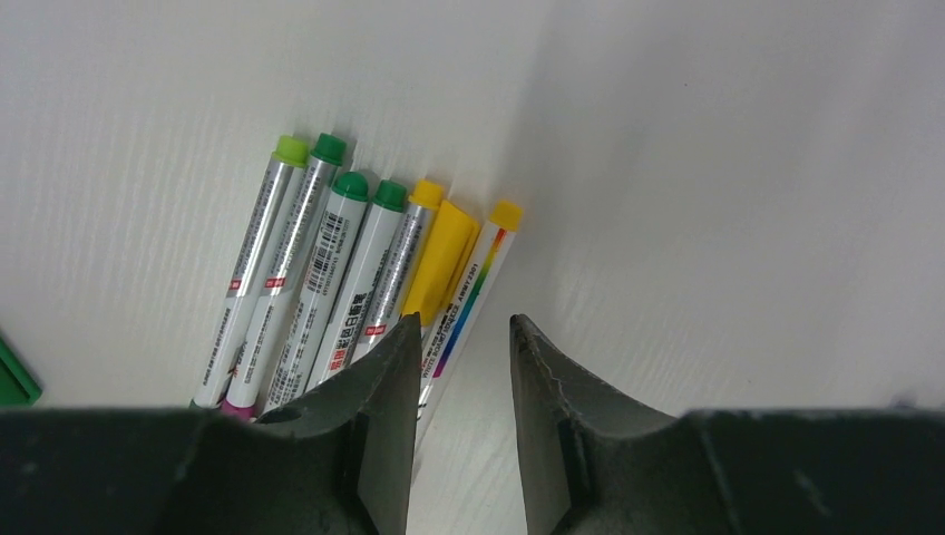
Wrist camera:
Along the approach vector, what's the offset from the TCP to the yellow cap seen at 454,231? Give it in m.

Looks like 0.025 metres.

